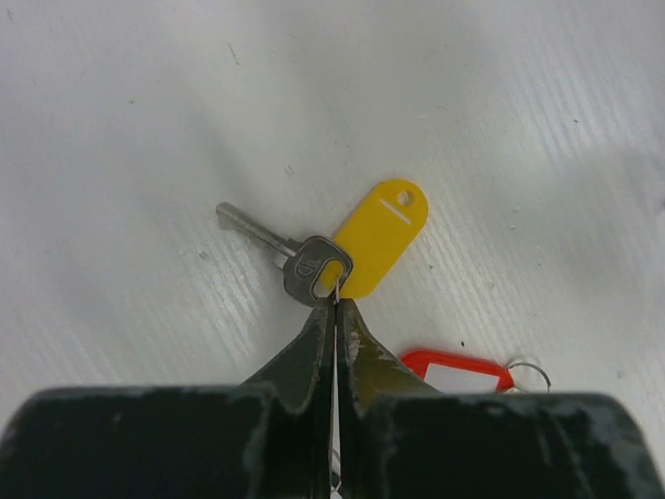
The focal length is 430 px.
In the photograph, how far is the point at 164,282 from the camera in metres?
0.155

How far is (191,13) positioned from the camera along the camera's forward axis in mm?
146

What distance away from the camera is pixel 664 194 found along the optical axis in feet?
0.526

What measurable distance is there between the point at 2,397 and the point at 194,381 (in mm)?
69

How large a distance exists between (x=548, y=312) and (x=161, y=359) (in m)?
0.147

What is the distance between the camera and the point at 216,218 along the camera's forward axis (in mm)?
153

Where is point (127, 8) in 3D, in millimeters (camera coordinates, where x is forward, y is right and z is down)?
(145, -69, -81)

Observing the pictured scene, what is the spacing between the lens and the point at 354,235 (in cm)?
15.5

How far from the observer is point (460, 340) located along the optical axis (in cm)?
16.3

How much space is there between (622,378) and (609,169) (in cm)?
8.4

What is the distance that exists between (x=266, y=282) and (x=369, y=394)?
9.0cm

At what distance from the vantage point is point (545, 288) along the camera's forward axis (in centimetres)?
16.2

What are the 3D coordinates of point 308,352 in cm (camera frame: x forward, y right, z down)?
(9.6, -0.5, 2.3)

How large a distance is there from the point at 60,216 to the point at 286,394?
122 millimetres

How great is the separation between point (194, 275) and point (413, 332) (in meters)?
0.083

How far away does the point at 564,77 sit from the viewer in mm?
154

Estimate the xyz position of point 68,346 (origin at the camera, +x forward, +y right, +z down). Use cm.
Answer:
(15.6, -9.6, 3.5)

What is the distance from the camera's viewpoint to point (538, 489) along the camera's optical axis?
0.094 feet
